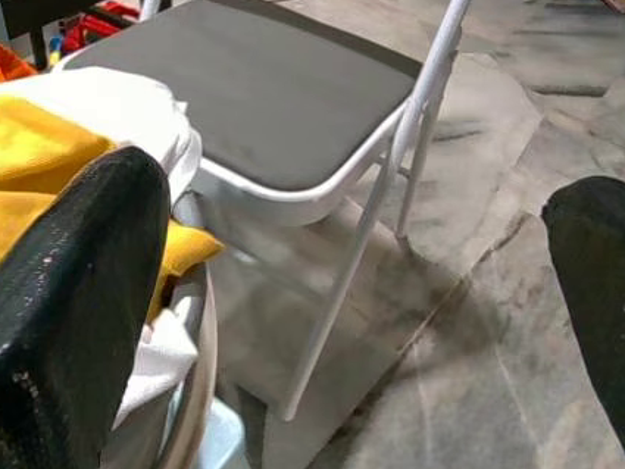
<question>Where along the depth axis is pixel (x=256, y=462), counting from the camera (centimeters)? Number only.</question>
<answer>85.4</answer>
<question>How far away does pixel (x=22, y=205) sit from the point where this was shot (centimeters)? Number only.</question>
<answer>26.0</answer>
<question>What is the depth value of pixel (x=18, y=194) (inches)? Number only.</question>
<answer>10.3</answer>
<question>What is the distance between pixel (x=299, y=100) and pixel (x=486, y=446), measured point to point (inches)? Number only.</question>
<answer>22.4</answer>
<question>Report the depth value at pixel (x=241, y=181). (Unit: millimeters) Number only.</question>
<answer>607</answer>
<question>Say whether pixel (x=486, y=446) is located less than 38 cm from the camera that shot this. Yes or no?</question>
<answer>no</answer>
